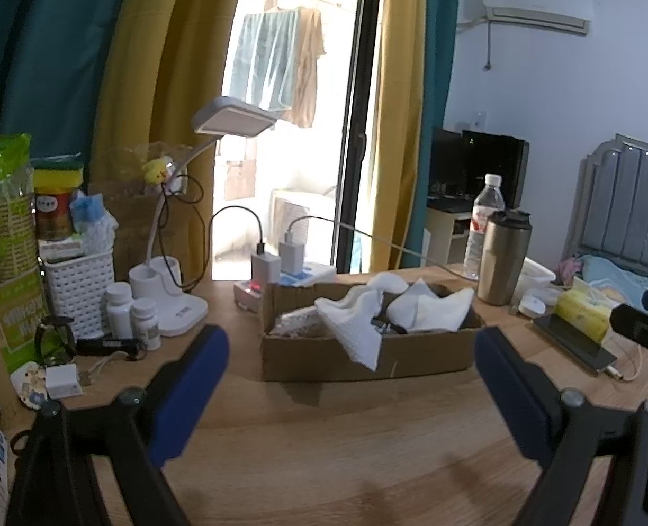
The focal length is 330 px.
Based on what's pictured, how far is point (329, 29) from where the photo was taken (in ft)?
5.141

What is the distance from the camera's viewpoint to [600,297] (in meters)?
0.422

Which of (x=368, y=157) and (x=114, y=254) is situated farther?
(x=368, y=157)

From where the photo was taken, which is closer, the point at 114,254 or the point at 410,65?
the point at 114,254

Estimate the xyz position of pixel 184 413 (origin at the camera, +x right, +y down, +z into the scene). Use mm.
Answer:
(-40, 43, 80)

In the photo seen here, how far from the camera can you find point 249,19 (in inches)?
58.10

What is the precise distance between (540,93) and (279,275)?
2.248m

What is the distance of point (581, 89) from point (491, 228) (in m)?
2.032

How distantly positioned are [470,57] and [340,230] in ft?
5.589

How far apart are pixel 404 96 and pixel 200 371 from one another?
3.822 feet

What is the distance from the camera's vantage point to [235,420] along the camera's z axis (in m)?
0.285

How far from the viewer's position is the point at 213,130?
0.300 meters

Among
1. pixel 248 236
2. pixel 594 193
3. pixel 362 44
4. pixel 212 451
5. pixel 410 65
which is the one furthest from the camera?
pixel 248 236

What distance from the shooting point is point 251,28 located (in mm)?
1493

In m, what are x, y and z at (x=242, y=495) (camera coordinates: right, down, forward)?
(-0.069, 0.187, 0.206)

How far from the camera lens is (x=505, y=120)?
1833 millimetres

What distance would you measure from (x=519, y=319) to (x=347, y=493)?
0.426 meters

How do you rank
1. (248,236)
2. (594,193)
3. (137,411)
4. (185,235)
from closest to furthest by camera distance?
(137,411) → (185,235) → (594,193) → (248,236)

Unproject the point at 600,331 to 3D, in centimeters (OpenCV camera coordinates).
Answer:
(44.8, 12.4, 38.2)

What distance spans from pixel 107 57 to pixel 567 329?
95.5 cm

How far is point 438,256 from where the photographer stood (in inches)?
57.42

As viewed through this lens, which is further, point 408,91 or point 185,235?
point 408,91

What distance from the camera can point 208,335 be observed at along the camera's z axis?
0.102 m
